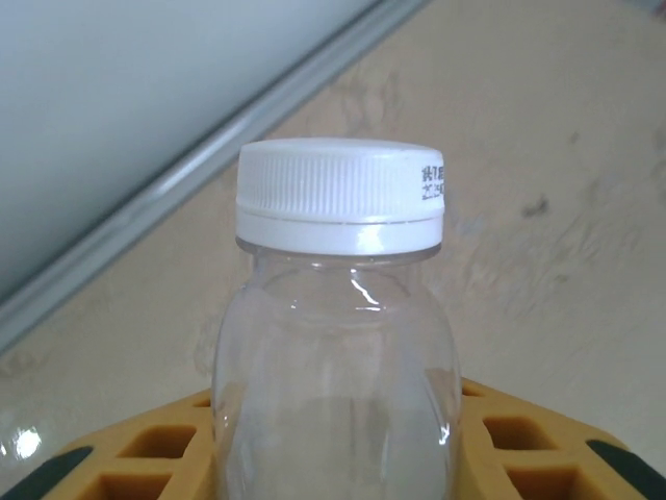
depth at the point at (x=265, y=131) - 46.0 cm.
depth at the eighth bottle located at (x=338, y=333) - 6.8 cm.
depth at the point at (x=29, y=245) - 44.4 cm.
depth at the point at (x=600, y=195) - 40.7 cm.
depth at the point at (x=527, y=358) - 35.2 cm.
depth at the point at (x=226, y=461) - 6.9 cm.
